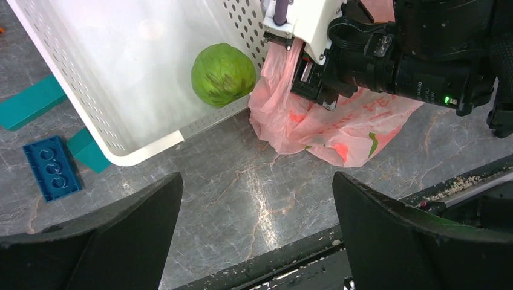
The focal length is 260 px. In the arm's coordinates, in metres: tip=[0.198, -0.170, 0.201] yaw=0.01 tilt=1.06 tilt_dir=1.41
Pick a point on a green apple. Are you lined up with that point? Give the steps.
Green apple: at (222, 74)
Going straight down, the gripper lands at: (214, 183)
Gap right in the picture ≈ -0.004 m
Gap up in the picture ≈ 0.112 m
Picture right, in the arm's axes = (cos(yaw), sin(yaw)) = (cos(0.01), sin(0.01)) = (1.000, 0.010)
Picture up, in the arm's axes = (-sin(yaw), cos(yaw)) = (-0.010, 1.000)
Move = gap right × picture right + gap up × picture up = -0.004 × (1.000, 0.010) + 0.112 × (-0.010, 1.000) = (-0.005, 0.112) m
Target = tip + move = (0.198, -0.170) + (-0.005, 0.112) = (0.193, -0.058) m
Distance to move = √((-0.005)² + 0.112²) = 0.112 m
Lined up (within 0.02 m)? 0.112 ≥ 0.02, so no
